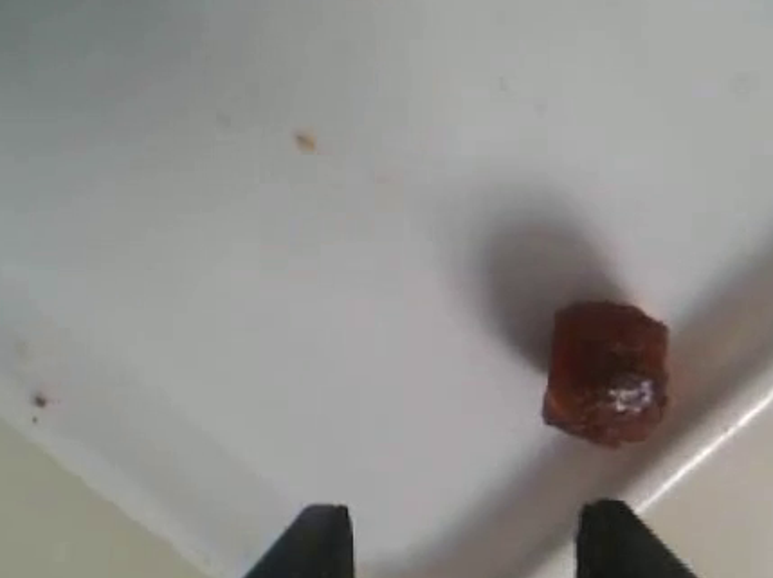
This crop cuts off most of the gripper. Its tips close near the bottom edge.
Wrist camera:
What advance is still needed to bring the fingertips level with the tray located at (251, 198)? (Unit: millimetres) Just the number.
56
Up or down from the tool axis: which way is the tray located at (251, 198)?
up
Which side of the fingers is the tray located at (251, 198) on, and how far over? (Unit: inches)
left 1.5
